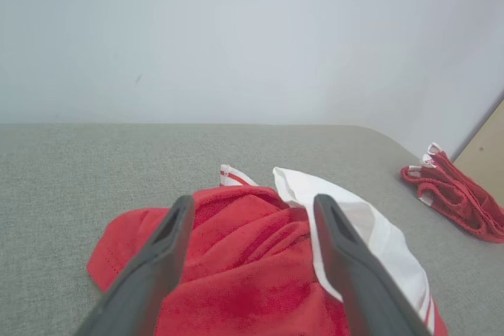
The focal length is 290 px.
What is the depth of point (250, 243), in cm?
15.7
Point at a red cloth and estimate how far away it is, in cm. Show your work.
Location: (464, 202)
Endpoints: (451, 219), (479, 185)
Size in the image = sqrt((479 - 451)^2 + (219 - 185)^2) = 44 px
True size ≈ 5.9 cm
Distance from the camera = focal length * true size / size in the image = 290 * 5.9 / 44 = 38.9 cm
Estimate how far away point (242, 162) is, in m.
0.342
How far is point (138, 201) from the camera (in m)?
0.249
